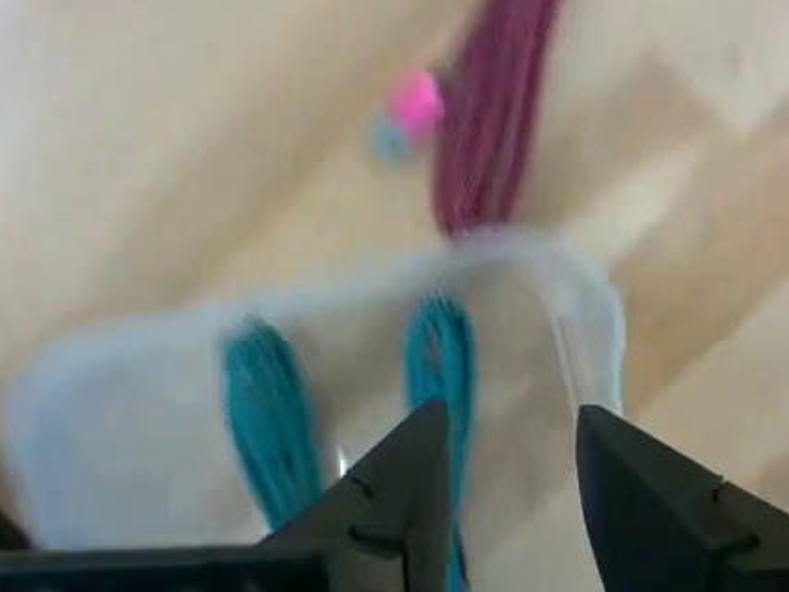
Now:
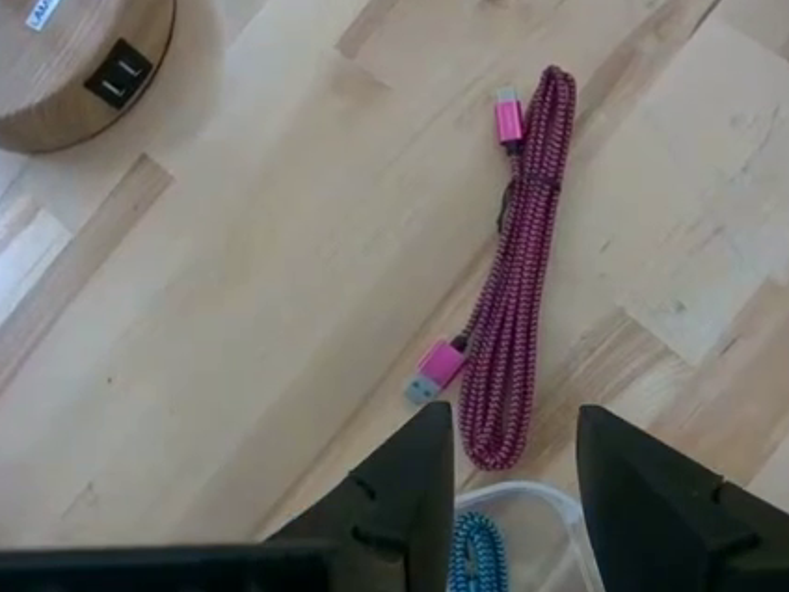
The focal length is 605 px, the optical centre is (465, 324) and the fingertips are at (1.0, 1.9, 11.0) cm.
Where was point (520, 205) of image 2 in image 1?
out of view
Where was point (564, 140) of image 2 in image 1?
out of view
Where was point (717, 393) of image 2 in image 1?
[763, 170]
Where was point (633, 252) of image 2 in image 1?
out of view
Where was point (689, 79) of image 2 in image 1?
out of view
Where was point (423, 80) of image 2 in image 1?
out of view
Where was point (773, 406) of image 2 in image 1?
out of view
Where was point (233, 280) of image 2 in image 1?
out of view
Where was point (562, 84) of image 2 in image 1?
out of view
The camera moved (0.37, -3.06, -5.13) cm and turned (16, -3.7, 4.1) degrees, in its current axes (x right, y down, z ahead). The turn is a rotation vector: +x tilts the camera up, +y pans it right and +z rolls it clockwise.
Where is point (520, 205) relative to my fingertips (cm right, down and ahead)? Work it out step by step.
In image 1: out of view, so can't triangulate
Depth by eye ≈ 25.4 cm
Right of the camera = (x - centre x) · depth / focal length = (520 - 465) · 25.4 / 605 = 2.3 cm
Down from the camera = (y - centre y) · depth / focal length = (205 - 324) · 25.4 / 605 = -5.0 cm
From the fingertips = (right, down, depth) - fingertips = (2.3, -5.0, 25.4) - (1.0, 1.9, 11.0) = (1.3, -6.9, 14.4) cm
If I closed now, would that point be between the fingertips? no
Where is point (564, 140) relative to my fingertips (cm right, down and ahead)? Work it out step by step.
In image 1: out of view, so can't triangulate
Depth by eye ≈ 25.8 cm
Right of the camera = (x - centre x) · depth / focal length = (564 - 465) · 25.8 / 605 = 4.2 cm
Down from the camera = (y - centre y) · depth / focal length = (140 - 324) · 25.8 / 605 = -7.8 cm
From the fingertips = (right, down, depth) - fingertips = (4.2, -7.8, 25.8) - (1.0, 1.9, 11.0) = (3.2, -9.7, 14.8) cm
If I closed now, would that point be between the fingertips? no
